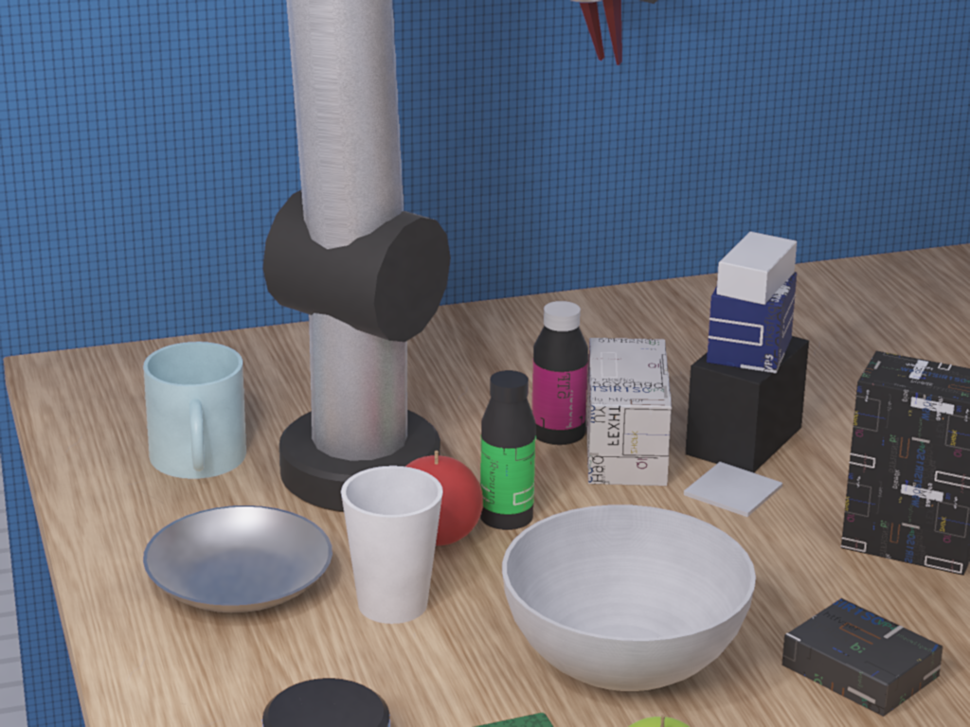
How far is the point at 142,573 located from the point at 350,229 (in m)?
0.306

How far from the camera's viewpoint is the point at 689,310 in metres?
2.120

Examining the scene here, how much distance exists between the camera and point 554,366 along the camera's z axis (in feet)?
6.064

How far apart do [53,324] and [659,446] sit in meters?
0.581

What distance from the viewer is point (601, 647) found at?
1496 mm

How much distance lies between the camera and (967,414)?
164.7 cm

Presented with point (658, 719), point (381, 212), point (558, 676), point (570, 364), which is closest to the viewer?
point (658, 719)

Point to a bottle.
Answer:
[508,453]

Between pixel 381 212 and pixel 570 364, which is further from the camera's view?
pixel 570 364

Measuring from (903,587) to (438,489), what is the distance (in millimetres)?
368

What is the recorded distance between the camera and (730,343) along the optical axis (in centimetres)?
181.8

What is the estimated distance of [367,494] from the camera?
5.401ft

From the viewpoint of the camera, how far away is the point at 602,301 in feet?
7.004

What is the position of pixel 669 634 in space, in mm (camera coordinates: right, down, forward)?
(134, 198, 1620)

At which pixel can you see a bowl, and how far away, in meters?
(627, 594), 1.648 meters

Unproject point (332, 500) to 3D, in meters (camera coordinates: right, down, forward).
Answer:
(-0.121, 0.109, 1.771)

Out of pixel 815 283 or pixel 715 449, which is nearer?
pixel 715 449

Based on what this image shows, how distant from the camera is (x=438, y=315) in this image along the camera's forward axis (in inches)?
82.77

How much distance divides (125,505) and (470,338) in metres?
0.413
